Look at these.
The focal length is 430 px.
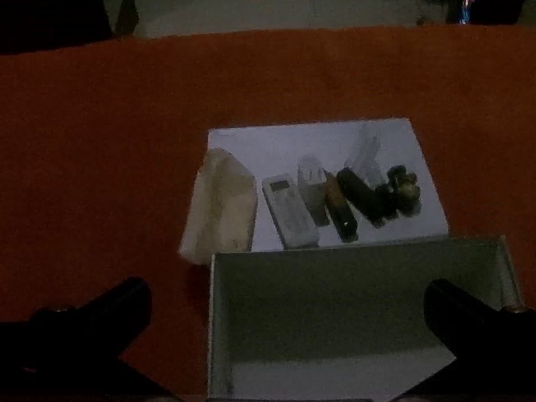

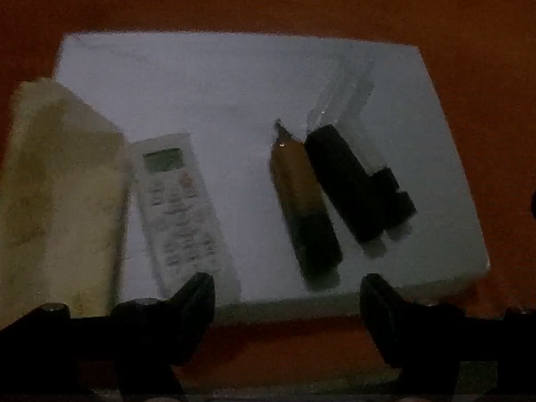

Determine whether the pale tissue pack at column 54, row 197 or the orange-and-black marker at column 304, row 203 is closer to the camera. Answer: The pale tissue pack
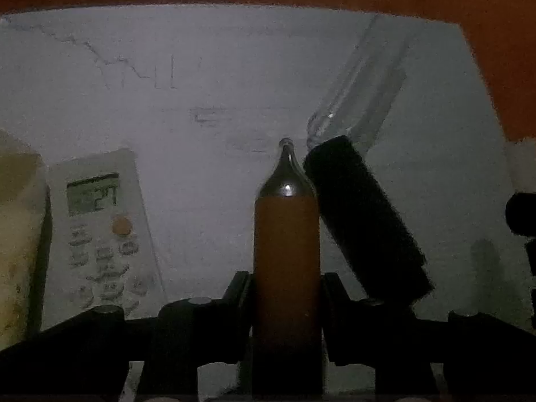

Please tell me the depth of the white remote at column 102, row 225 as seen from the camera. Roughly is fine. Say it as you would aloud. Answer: Eighteen centimetres
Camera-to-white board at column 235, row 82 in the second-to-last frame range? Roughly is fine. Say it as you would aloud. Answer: Thirty-five centimetres
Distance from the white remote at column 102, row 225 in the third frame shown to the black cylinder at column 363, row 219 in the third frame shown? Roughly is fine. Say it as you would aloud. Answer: Twelve centimetres
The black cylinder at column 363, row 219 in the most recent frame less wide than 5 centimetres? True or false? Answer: True
